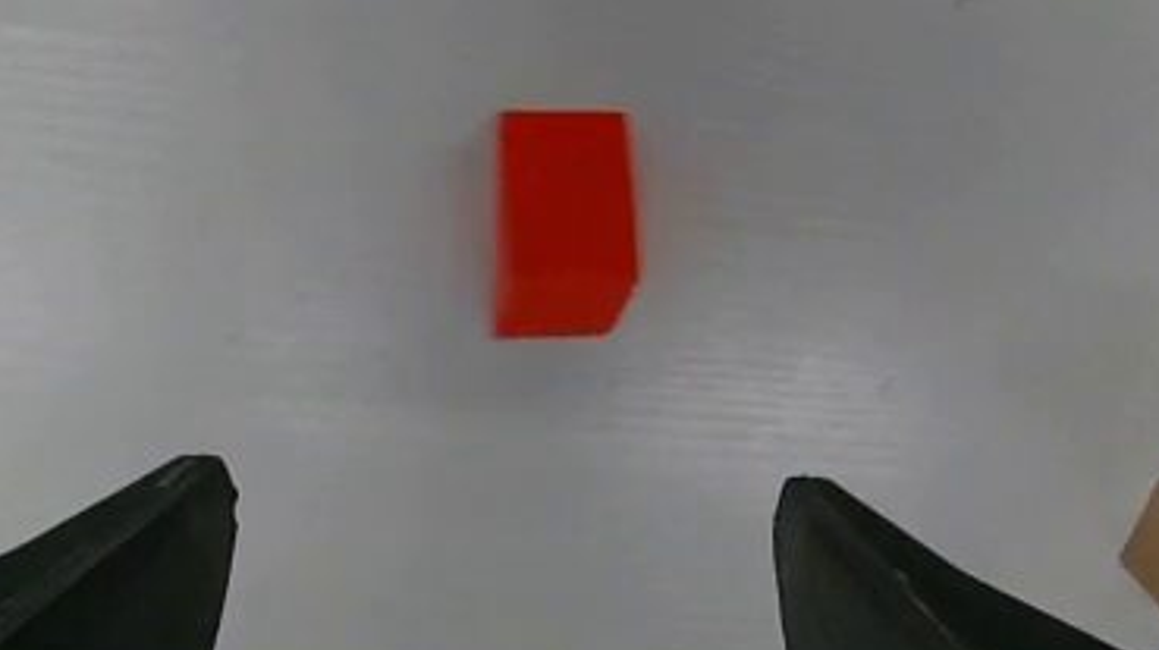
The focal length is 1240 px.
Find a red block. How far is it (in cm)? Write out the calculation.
Pixel: (563, 161)
Opposite edges: (566, 114), (566, 334)
Size in the image = 334 - 114 = 220 px
Actual size ≈ 4.4 cm
Distance = focal length * actual size / size in the image = 1240 * 4.4 / 220 = 24.8 cm
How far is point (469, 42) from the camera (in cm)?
22.9
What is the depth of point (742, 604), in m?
0.298
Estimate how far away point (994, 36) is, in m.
0.243
